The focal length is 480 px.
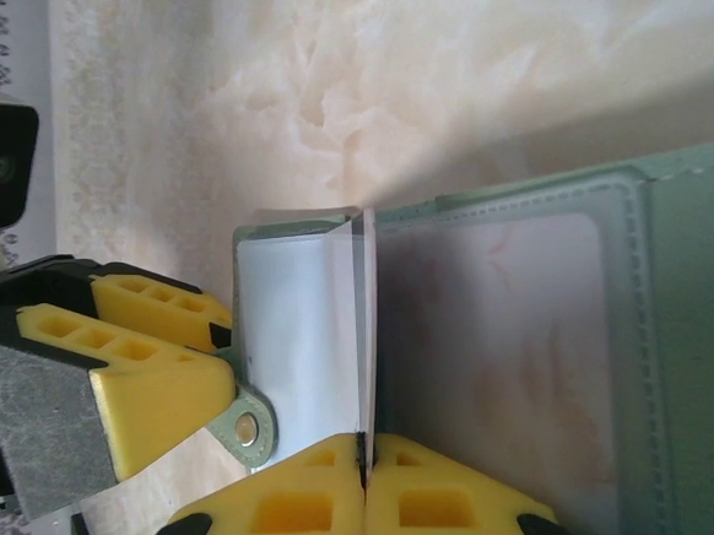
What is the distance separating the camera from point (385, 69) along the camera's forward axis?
0.12 m

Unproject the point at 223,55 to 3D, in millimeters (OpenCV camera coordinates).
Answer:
(-51, -82, 188)

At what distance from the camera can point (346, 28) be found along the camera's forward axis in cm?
12.8

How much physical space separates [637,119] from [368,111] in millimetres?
66

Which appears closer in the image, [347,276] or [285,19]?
[347,276]

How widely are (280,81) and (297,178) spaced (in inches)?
1.31

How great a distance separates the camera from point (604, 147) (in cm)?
7.7

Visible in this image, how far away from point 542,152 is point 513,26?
0.082ft

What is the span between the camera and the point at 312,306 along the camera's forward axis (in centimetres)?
13.2

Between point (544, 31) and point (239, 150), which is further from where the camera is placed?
point (239, 150)

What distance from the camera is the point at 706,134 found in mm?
66

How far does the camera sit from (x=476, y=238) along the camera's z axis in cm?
9.3

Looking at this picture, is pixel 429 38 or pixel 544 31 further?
pixel 429 38

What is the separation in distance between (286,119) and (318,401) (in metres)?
0.09

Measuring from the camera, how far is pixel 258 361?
0.15m

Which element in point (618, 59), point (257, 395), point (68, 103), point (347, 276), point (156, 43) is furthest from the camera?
point (68, 103)

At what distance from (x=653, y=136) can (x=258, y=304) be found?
0.372 feet

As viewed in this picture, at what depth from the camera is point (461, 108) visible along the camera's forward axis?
0.325 ft

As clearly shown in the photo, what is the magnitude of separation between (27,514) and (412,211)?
0.14 m

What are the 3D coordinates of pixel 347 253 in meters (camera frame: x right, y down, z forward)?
(-0.002, -0.004, 0.123)

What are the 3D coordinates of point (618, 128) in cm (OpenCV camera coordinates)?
(4.1, -2.2, 7.5)

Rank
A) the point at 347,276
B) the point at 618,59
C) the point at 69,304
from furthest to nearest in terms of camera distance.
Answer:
the point at 69,304 → the point at 347,276 → the point at 618,59

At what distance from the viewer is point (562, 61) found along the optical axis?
3.22 inches
